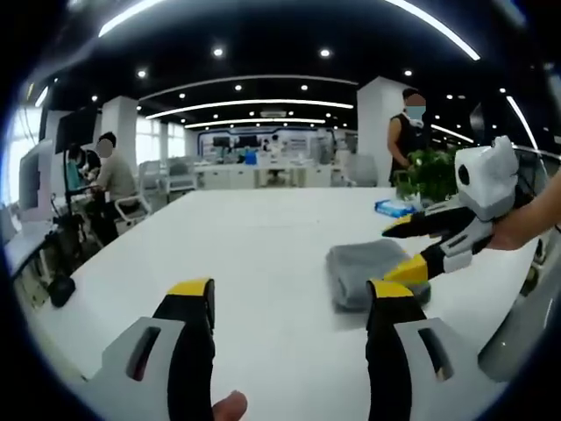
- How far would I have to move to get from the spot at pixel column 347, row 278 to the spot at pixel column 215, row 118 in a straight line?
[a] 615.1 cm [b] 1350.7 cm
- a
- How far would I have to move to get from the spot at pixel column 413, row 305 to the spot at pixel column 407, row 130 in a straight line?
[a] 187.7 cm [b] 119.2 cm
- a
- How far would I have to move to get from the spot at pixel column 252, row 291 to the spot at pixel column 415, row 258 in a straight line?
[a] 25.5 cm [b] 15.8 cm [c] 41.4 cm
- a
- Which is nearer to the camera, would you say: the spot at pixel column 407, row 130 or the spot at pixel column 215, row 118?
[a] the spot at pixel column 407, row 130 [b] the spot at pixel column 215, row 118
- a
